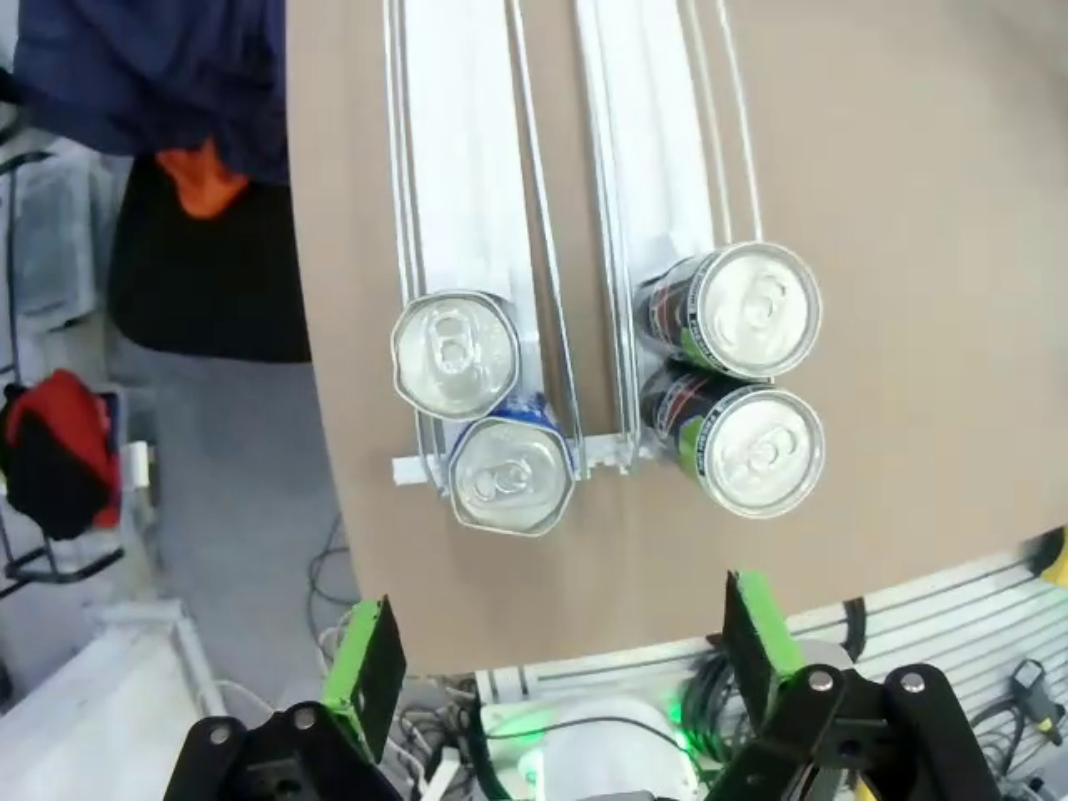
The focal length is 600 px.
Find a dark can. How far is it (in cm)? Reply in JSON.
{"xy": [746, 438], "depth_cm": 23.6}
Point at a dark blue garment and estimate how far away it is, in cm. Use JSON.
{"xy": [124, 75], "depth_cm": 57.5}
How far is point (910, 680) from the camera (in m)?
0.09
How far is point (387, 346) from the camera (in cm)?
36.7
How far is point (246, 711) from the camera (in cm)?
140.6
